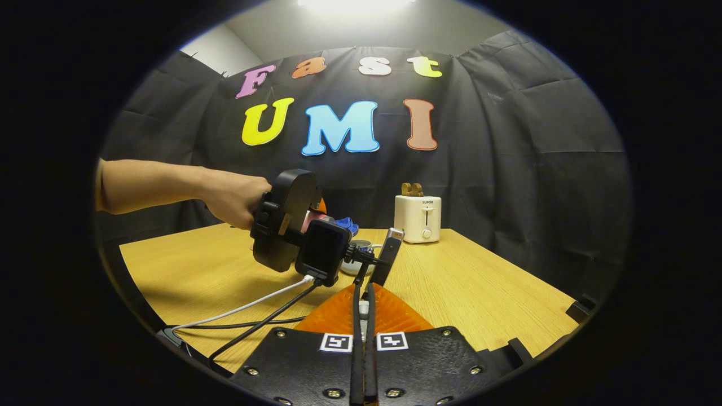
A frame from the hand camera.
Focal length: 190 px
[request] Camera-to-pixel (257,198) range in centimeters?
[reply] 17.7 centimeters.
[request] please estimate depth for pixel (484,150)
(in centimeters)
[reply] 64.5 centimeters.
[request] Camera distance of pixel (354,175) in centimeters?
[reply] 75.7 centimeters.
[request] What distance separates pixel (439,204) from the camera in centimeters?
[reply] 52.6 centimeters.
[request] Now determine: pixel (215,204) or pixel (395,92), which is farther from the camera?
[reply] Pixel (395,92).
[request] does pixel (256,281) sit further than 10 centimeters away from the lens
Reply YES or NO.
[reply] YES.
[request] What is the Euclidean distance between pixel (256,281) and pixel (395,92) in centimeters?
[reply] 100.3 centimeters.
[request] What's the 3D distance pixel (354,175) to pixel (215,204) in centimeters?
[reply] 64.1 centimeters.
